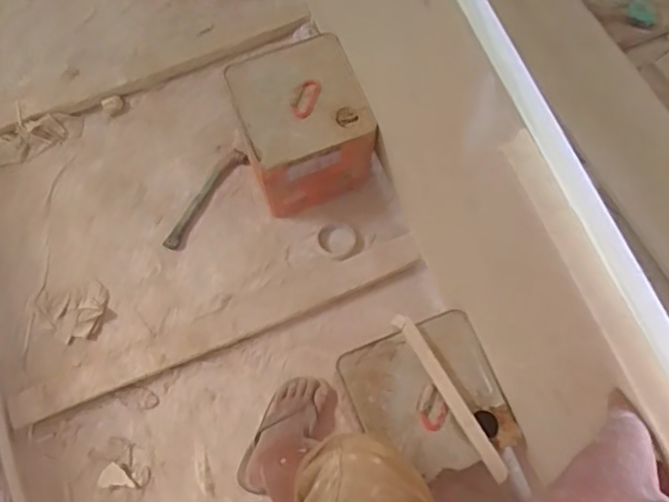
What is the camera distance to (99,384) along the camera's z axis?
112.7 centimetres

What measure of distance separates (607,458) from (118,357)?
101.6cm

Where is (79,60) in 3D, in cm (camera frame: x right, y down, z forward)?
(-59.6, -44.6, 134.4)

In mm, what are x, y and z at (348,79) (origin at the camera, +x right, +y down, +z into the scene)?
(25, -326, 1104)

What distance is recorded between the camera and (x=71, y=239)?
1241 mm

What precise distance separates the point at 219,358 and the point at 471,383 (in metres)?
0.51

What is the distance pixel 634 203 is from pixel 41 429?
4.233ft

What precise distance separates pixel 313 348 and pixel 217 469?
0.29 meters

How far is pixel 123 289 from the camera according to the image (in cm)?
120.8

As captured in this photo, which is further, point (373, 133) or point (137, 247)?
point (137, 247)

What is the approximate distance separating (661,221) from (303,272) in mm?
758

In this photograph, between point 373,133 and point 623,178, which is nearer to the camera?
point 373,133

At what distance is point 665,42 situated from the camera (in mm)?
1394

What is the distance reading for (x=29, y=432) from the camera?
1.12 meters

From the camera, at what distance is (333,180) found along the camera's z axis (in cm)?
119.5

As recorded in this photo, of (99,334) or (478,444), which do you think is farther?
(99,334)

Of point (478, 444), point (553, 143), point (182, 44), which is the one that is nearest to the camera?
point (553, 143)

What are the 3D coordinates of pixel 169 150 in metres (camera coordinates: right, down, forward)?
(-0.376, -0.229, 1.311)

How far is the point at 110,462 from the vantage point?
110.6cm

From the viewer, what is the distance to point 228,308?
47.21 inches

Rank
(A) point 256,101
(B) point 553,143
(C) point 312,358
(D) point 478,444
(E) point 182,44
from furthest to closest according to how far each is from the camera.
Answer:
(E) point 182,44 > (C) point 312,358 > (A) point 256,101 > (D) point 478,444 > (B) point 553,143

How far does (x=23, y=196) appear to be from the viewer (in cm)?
125.5

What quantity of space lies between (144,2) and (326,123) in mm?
730
